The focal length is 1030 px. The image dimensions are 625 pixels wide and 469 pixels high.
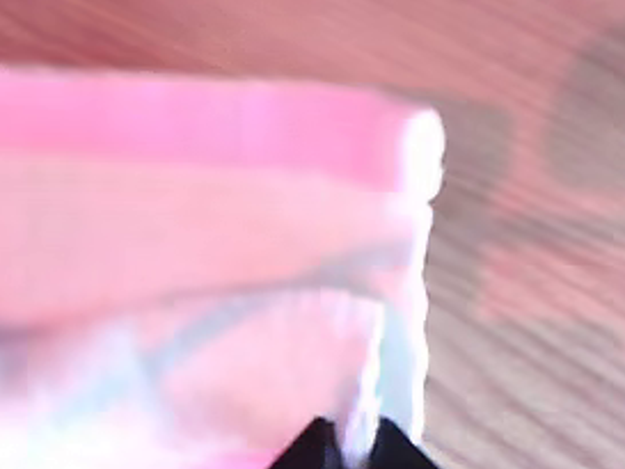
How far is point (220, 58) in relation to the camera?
0.169m

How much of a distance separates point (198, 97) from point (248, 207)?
0.021 meters

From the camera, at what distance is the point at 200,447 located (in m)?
0.150

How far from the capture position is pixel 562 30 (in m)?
0.162

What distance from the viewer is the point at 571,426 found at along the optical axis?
15.3 centimetres

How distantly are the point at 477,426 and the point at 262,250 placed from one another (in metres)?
0.042

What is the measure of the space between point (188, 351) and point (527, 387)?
5.1 cm

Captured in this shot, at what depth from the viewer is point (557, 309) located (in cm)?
15.6

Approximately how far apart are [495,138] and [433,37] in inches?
0.75

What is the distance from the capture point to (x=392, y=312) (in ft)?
0.504

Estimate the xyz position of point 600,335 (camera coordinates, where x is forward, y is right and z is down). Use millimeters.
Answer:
(155, 43, 15)

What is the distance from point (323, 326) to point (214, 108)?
0.040m

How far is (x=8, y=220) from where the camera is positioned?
0.164 metres

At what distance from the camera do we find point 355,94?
0.164 m

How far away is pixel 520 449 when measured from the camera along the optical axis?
6.06 inches

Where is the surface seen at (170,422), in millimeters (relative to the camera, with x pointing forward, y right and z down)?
(151, -21, 27)

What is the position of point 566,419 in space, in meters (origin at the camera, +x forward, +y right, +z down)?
(0.154, 0.038, 0.028)
